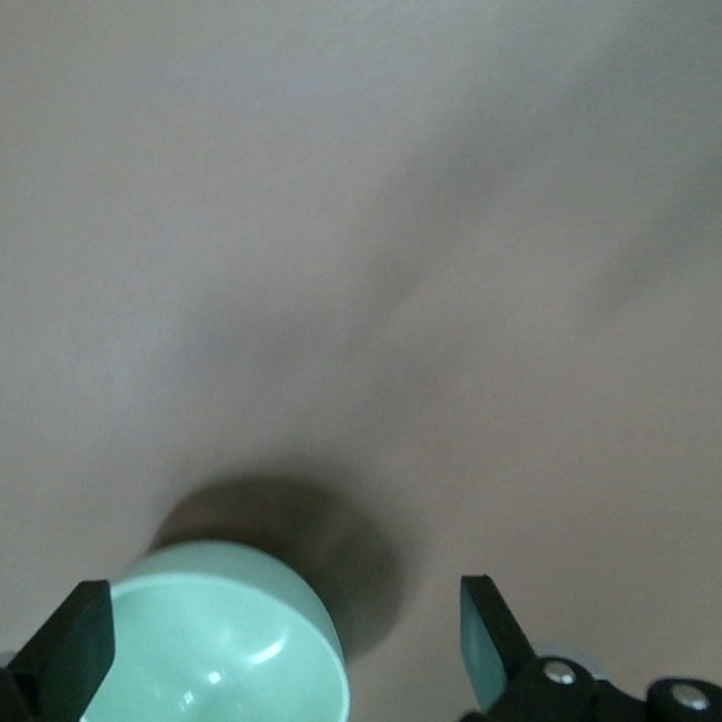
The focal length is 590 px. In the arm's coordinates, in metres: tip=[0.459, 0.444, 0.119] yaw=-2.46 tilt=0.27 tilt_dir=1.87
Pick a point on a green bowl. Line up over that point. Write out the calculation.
Green bowl: at (236, 658)
Going straight down, the gripper lands at: (327, 406)
Gap right in the picture ≈ -0.047 m
Gap up in the picture ≈ -0.134 m
Picture right, in the arm's axes = (cos(yaw), sin(yaw)) = (cos(-2.46), sin(-2.46)) = (-0.777, -0.630)
Picture up, in the arm's axes = (-sin(yaw), cos(yaw)) = (0.630, -0.777)
Move = gap right × picture right + gap up × picture up = -0.047 × (-0.777, -0.630) + (-0.134) × (0.630, -0.777) = (-0.048, 0.134) m
Target = tip + move = (0.459, 0.444) + (-0.048, 0.134) = (0.411, 0.578) m
Length of the move = √((-0.048)² + 0.134²) = 0.142 m
Lined up before moving (within 0.02 m)? 0.142 ≥ 0.02, so no
